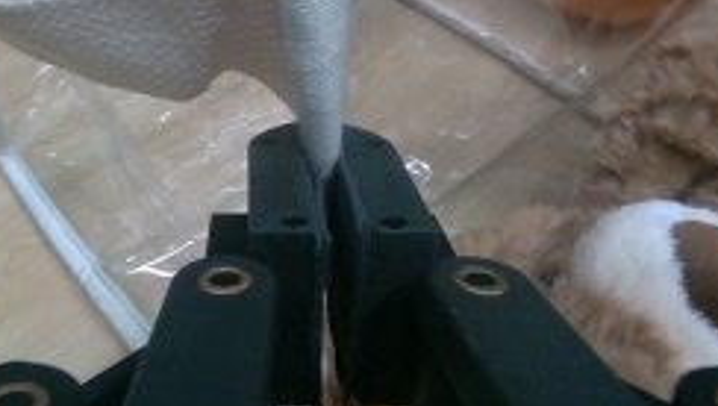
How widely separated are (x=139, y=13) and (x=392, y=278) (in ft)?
0.201

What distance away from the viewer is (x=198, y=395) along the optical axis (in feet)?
0.178

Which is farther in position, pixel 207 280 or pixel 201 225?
pixel 201 225

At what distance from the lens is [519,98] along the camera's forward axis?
0.340 m

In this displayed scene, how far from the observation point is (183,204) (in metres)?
0.274

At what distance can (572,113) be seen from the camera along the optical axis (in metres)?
0.336

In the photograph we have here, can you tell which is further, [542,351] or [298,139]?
[298,139]

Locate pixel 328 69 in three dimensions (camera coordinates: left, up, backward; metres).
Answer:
(0.005, 0.019, -0.092)

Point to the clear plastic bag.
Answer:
(119, 145)

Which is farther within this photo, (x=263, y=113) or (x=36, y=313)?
(x=263, y=113)

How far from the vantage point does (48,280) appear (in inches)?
9.61

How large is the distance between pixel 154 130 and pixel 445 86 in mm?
151

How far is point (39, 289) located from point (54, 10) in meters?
0.176

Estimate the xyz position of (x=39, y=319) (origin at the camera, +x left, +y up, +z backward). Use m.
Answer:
(0.123, -0.046, -0.234)

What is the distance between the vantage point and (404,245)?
79mm

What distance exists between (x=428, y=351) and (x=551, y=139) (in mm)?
265

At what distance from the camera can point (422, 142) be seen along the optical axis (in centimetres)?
31.3

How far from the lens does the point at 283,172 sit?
0.094m
